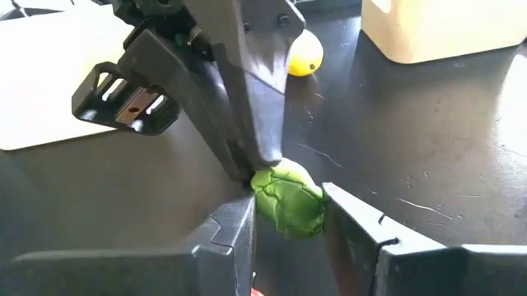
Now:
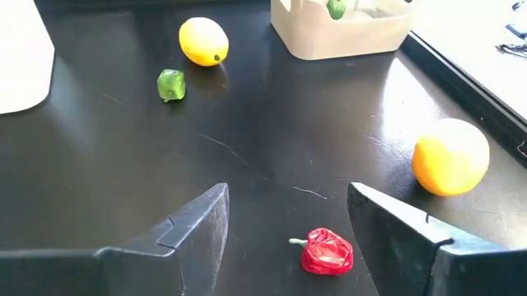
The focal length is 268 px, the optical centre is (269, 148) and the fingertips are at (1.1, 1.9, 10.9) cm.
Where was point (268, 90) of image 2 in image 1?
[364, 98]
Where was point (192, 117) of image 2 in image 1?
[290, 128]
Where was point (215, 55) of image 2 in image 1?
[310, 64]
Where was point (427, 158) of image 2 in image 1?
out of view
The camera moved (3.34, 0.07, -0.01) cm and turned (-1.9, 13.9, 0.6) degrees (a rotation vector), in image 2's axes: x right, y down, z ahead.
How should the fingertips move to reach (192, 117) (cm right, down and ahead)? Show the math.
Match in image 1: (290, 128)
Lens distortion: small
Without the rotation = (290, 128) rotated by (1.9, -13.9, -0.6) degrees = (224, 119)
Shift in x = 224 - 192 = 32 px
Pixels from centre = 224 - 269 = -45 px
Depth = (focal length * move right - pixels from centre * move ahead) / shift = (268 * 3.34 - (-45) * (-0.01)) / 32 = (895.12 - 0.45) / 32 = 894.67 / 32 = 28.0 cm
Right of the camera = (x - centre x) * depth / focal length = (192 - 269) * 28.0 / 268 = -8.0 cm
Down from the camera = (y - centre y) * depth / focal length = (117 - 148) * 28.0 / 268 = -3.2 cm
From the fingertips = (right, down, depth) - fingertips = (-8.0, -3.2, 28.0) - (1.1, 1.9, 10.9) = (-9.1, -5.1, 17.1) cm
Between the fingers? no
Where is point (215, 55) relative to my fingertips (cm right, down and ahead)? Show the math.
Match in image 1: (310, 64)
Lens distortion: small
Without the rotation = (310, 64) rotated by (1.9, -13.9, -0.6) degrees = (244, 55)
Shift in x = 244 - 215 = 29 px
Pixels from centre = 244 - 269 = -25 px
Depth = (focal length * move right - pixels from centre * move ahead) / shift = (268 * 3.34 - (-25) * (-0.01)) / 29 = (895.12 - 0.25) / 29 = 894.87 / 29 = 30.9 cm
Right of the camera = (x - centre x) * depth / focal length = (215 - 269) * 30.9 / 268 = -6.2 cm
Down from the camera = (y - centre y) * depth / focal length = (55 - 148) * 30.9 / 268 = -10.7 cm
From the fingertips = (right, down, depth) - fingertips = (-6.2, -10.7, 30.9) - (1.1, 1.9, 10.9) = (-7.3, -12.6, 20.0) cm
Between the fingers? no
